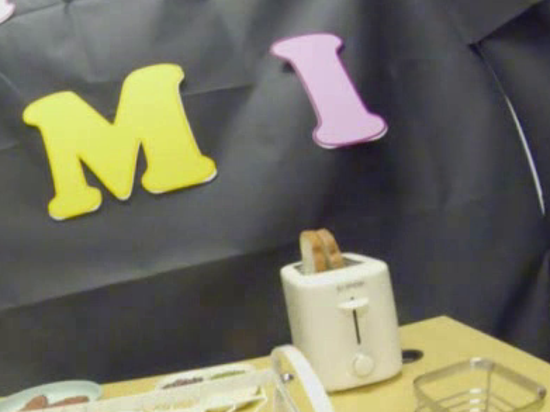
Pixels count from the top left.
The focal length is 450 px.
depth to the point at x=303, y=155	0.93 meters
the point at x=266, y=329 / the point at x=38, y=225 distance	0.52 meters
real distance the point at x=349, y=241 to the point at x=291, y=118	0.30 meters
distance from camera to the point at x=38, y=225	0.82 meters
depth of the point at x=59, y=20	0.90 meters
